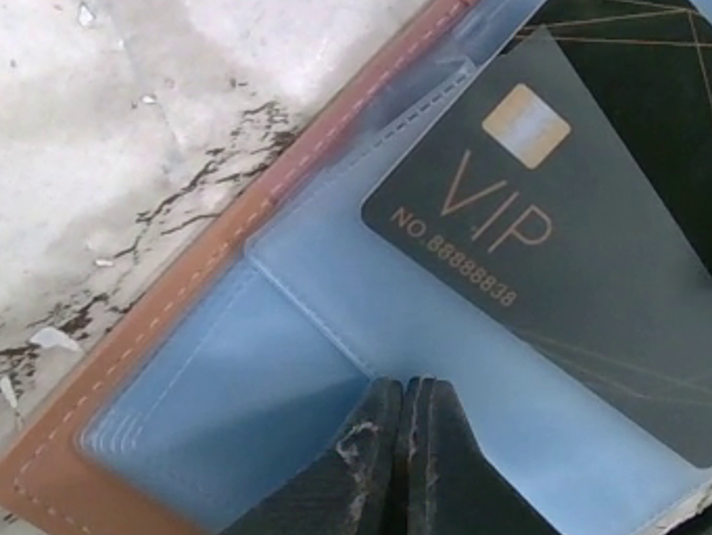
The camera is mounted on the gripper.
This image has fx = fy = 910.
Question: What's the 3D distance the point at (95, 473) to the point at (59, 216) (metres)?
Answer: 0.040

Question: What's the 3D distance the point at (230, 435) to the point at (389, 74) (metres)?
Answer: 0.062

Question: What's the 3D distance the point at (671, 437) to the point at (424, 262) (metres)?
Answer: 0.059

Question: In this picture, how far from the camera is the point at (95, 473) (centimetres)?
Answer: 14.2

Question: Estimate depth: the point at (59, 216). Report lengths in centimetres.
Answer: 13.1

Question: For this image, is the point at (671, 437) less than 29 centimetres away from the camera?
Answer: Yes.

